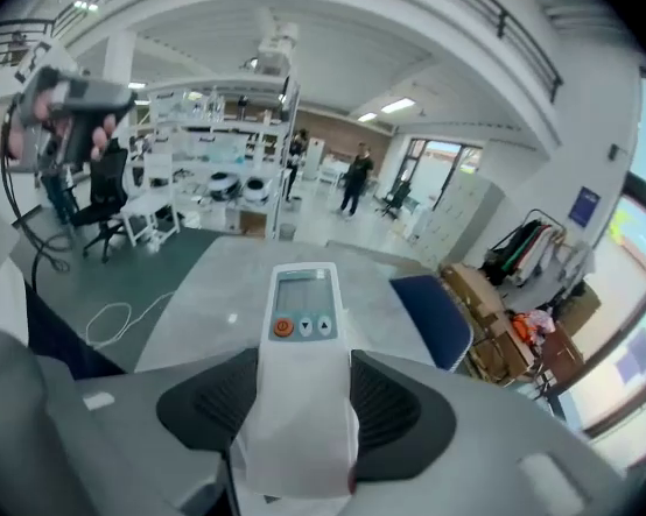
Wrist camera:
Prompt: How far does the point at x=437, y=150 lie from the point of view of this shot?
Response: 3.79 meters.

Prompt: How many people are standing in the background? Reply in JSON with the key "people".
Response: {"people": 2}

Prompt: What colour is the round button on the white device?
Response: The round button is orange.

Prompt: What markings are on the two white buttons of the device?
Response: Small dark triangles

